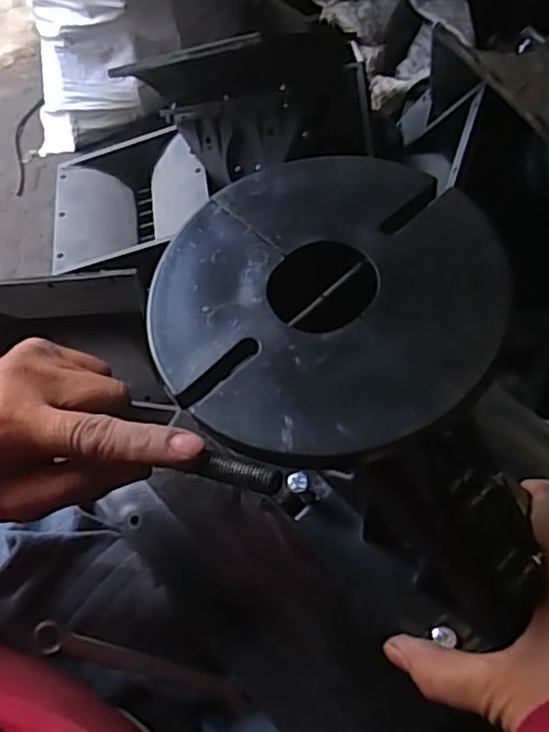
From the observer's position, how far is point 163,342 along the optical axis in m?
0.22

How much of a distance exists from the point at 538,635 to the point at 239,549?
7.02 inches

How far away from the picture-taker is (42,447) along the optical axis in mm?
287

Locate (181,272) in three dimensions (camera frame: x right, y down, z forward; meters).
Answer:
(-0.033, -0.033, 0.236)

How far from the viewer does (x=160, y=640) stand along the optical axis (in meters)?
0.39

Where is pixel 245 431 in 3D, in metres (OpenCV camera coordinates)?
(-0.009, 0.020, 0.203)

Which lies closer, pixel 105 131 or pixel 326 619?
pixel 326 619

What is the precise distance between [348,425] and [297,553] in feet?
0.64

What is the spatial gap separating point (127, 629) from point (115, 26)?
1185mm

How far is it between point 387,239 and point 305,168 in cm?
4.5

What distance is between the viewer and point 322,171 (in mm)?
249

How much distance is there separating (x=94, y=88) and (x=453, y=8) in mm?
709

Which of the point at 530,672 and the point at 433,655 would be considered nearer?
the point at 530,672

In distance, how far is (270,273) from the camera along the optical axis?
0.751 feet

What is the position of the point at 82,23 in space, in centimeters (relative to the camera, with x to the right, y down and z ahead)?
(-36.4, -64.8, 126.2)

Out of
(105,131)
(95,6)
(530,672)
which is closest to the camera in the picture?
(530,672)

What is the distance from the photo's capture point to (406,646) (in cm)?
29.4

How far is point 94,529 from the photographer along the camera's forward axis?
0.42 metres

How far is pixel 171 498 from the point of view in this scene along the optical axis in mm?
418

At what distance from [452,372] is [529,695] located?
134 mm

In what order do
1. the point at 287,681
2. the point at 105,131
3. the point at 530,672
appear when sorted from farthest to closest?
the point at 105,131
the point at 287,681
the point at 530,672

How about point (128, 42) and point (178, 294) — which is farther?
point (128, 42)

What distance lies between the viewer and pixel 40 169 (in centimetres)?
137.4
